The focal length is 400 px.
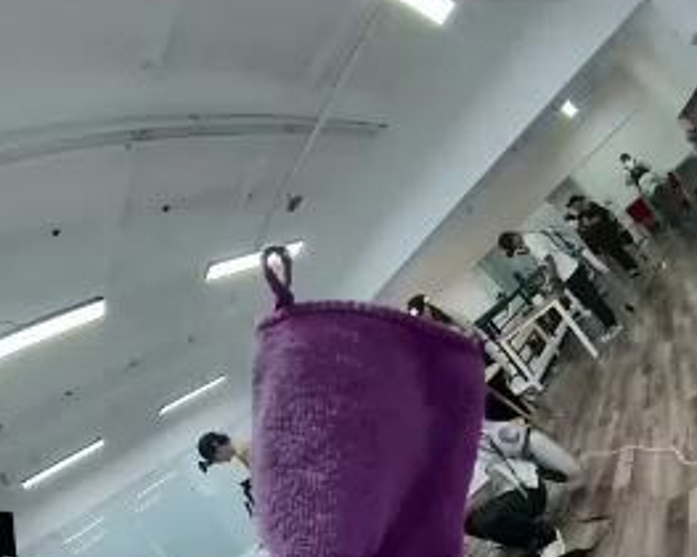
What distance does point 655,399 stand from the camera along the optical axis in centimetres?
201.8

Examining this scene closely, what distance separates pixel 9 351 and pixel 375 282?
4.155m

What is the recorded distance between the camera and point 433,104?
14.191 feet

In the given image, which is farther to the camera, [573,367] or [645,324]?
[573,367]

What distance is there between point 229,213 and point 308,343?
4449 millimetres

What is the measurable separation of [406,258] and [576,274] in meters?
1.950

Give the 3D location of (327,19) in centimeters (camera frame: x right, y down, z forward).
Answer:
(-14.4, -204.2, 303.0)

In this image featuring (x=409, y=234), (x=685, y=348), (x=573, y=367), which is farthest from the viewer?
(x=409, y=234)

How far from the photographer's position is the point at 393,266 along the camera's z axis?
5132mm

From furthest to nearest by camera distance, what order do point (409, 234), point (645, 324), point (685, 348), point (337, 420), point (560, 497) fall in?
point (409, 234), point (645, 324), point (685, 348), point (560, 497), point (337, 420)

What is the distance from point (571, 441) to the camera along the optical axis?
2.393 metres

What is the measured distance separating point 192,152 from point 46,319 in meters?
1.821

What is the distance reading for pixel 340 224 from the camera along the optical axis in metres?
5.456

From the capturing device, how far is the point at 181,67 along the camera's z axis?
253.9 cm

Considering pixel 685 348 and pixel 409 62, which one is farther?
pixel 409 62

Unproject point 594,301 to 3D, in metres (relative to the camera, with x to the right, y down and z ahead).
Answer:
(2.649, 0.150, 4.019)

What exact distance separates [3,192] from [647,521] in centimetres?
402.7

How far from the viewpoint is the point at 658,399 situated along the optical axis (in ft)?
6.563

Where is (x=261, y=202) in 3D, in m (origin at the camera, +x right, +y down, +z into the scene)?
(-0.974, -0.871, 4.554)

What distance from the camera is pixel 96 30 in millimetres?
1956

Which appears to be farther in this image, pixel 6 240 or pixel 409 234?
pixel 409 234

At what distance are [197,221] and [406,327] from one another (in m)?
4.291

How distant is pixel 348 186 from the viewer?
5211 millimetres
